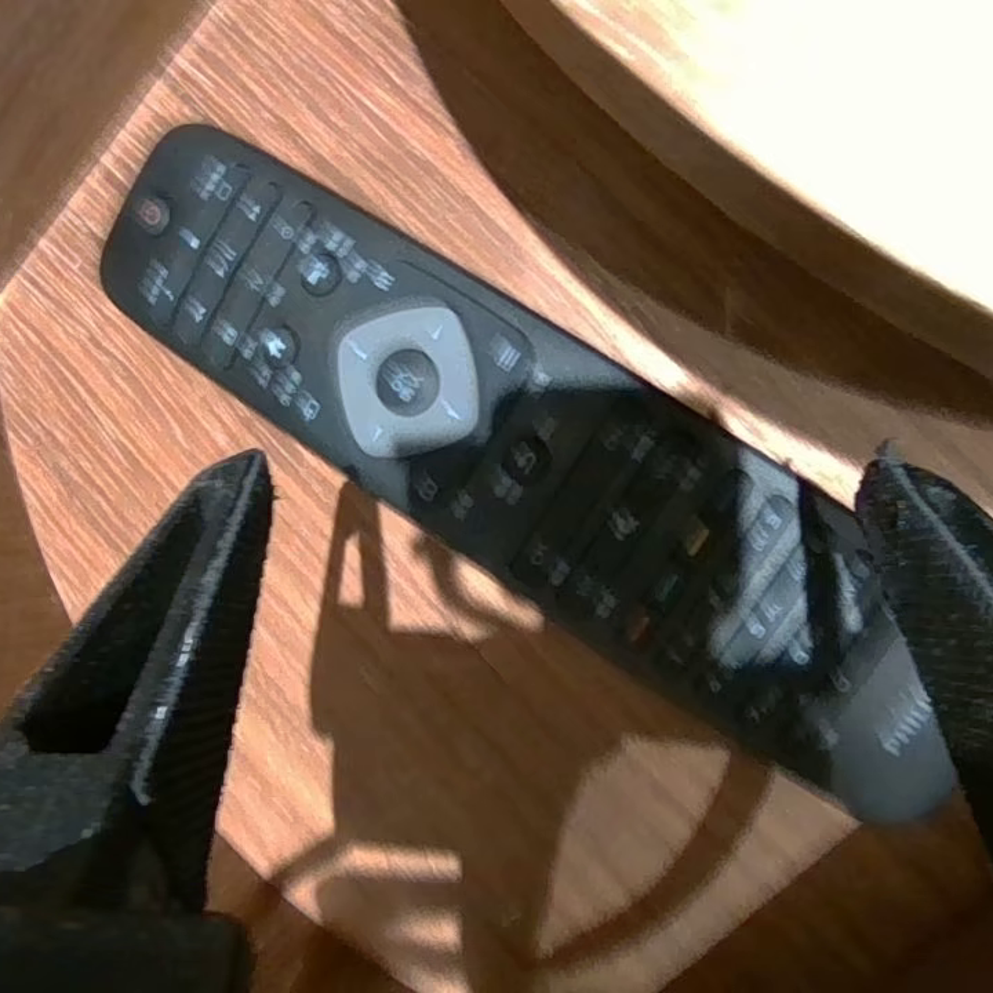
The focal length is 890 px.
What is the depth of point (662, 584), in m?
0.175
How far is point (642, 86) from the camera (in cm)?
8.3
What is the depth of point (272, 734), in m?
0.209
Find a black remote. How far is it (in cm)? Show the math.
Position in the image: (677, 549)
Edge pixels: (487, 569), (619, 367)
Size in the image = √((619 − 487)² + (569 − 367)²) = 241 px
Real size ≈ 4.8 cm
Depth = focal length × real size / size in the image = 890 × 4.8 / 241 = 17.7 cm
